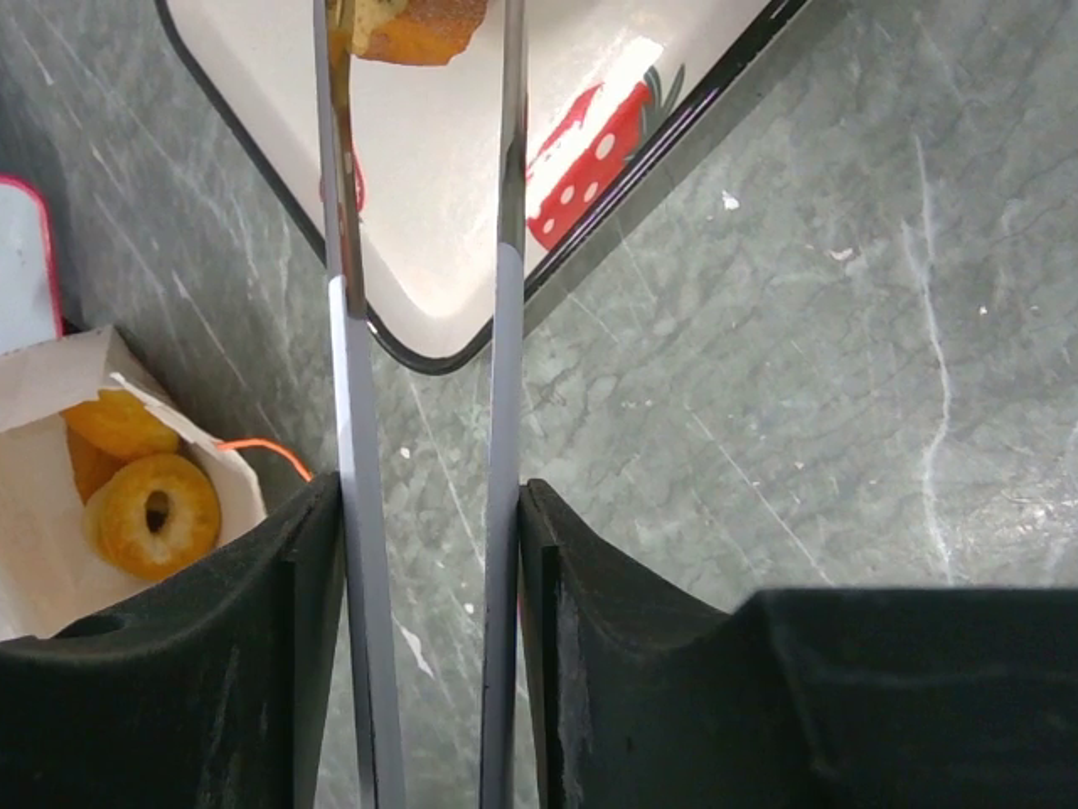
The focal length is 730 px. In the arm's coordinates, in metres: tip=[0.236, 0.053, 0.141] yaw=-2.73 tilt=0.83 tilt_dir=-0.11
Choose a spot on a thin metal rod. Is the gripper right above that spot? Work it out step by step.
Thin metal rod: at (506, 363)
Spot straight below the gripper: (735, 314)
Offset right in the image ≈ 0.009 m, after correcting for the viewing angle (in raw pixels, the point is left of the landing spot)
Offset up in the image ≈ 0.028 m, after correcting for the viewing angle (in raw pixels, the point is below the landing spot)
Image right, in the arm's axes = (cos(yaw), sin(yaw)) = (cos(-2.73), sin(-2.73)) = (-0.916, -0.400)
Image up, in the arm's axes = (-sin(yaw), cos(yaw)) = (0.400, -0.916)
Move = offset right · image right + offset up · image up = 0.009 · (-0.916, -0.400) + 0.028 · (0.400, -0.916) = (0.003, -0.029) m
Goal = tip + move = (0.236, 0.053) + (0.003, -0.029) = (0.239, 0.024) m
Length of the move = √(0.003² + (-0.029)²) = 0.029 m
Lined up (within 0.02 m)? 0.029 ≥ 0.02, so no
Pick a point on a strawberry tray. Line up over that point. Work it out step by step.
Strawberry tray: at (635, 59)
Spot straight below the gripper: (735, 314)
Offset right in the image ≈ -0.042 m
Offset up in the image ≈ 0.073 m
Image right, in the arm's axes = (cos(yaw), sin(yaw)) = (cos(-2.73), sin(-2.73)) = (-0.916, -0.400)
Image up, in the arm's axes = (-sin(yaw), cos(yaw)) = (0.400, -0.916)
Move = offset right · image right + offset up · image up = -0.042 · (-0.916, -0.400) + 0.073 · (0.400, -0.916) = (0.068, -0.050) m
Goal = tip + move = (0.236, 0.053) + (0.068, -0.050) = (0.304, 0.003) m
Length of the move = √(0.068² + (-0.050)²) = 0.084 m
Lined up to begin with (within 0.02 m)? 0.084 ≥ 0.02, so no
